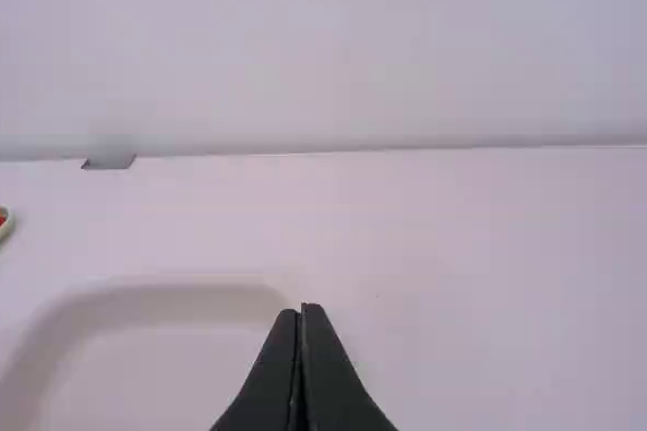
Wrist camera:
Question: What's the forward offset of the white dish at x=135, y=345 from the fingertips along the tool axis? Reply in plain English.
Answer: The gripper's remaining advance to be level with the white dish at x=135, y=345 is 158 mm.

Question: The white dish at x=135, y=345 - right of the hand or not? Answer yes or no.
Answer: no

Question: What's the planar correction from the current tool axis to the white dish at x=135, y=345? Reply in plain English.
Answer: In the end effector's frame, pointing the fingers straight at the white dish at x=135, y=345 calls for a shift of 123 mm left and 179 mm down.

